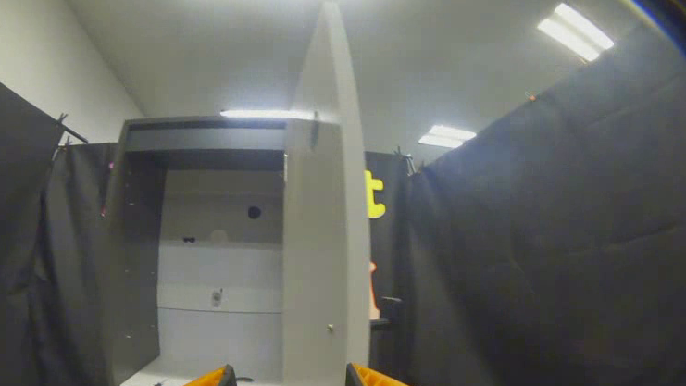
Figure out whether the grey cabinet at <199, 265> or the spot at <374, 365> is nearer the camera.
the grey cabinet at <199, 265>
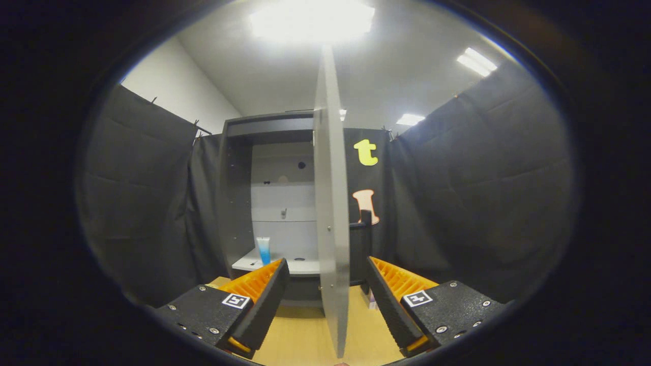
Figure out whether the spot at <434, 234> or the bottom shelf at <249, 263> is nearer the camera.
the bottom shelf at <249, 263>
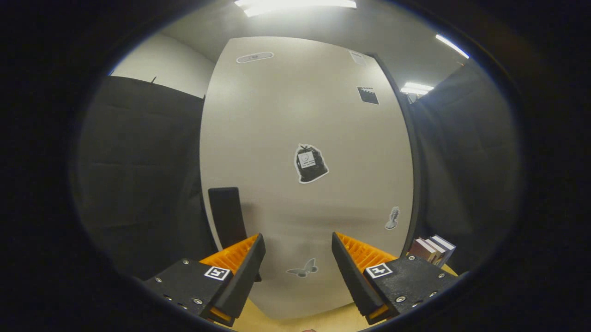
Figure out whether the spot at <191, 79> or the spot at <172, 136> is nearer the camera.
the spot at <172, 136>
